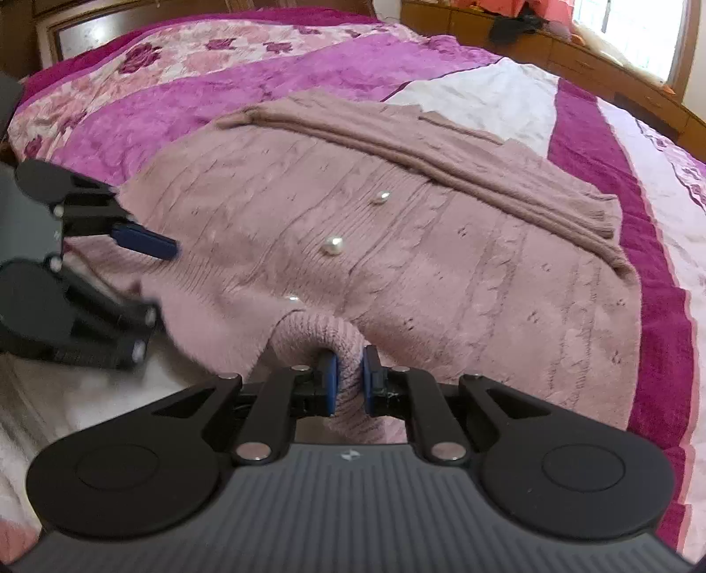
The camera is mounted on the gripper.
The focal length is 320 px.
[request] depth from camera for the point at [336, 428]
(in millimeters) Just the number.
[reply] 114
[request] What is the direct line distance between the point at [477, 210] and the point at [587, 68] (millimeters)? Just the number.
[reply] 2352
[request] How far is the point at [142, 184] from me, looking through this camera (millimeters)? Just the number.
[reply] 265
[request] depth from camera for the point at [214, 259]
(in millimeters) Just the number.
[reply] 221
[request] How far into the scene is the point at [587, 68], counting from the camera (millimeters)? Just the number.
[reply] 1456
[request] Tell me how far into the scene the point at [491, 135] sits, measured from the camera. (in millimeters) Just the number.
[reply] 414
